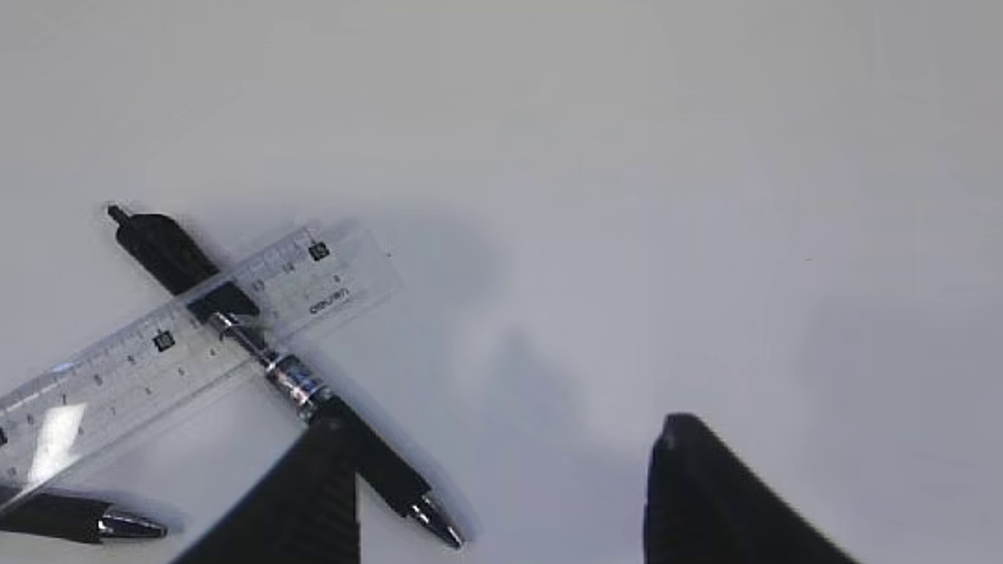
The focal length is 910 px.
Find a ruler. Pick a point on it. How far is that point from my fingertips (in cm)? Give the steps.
Where the fingertips would meet: at (496, 443), depth ≈ 12.1 cm
Ruler: at (319, 274), depth ≈ 27.1 cm
Ahead = object depth − fingertip depth = 27.1 − 12.1 = 15.0 cm
Right of the fingertips ≈ -5.4 cm
Down from the fingertips ≈ -1.9 cm
Distance = √(ahead² + right² + down²) = √(15.0² + (-5.4)² + (-1.9)²) = 16.1 cm
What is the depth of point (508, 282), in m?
0.279
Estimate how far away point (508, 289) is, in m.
0.278
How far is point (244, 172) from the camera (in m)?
0.293
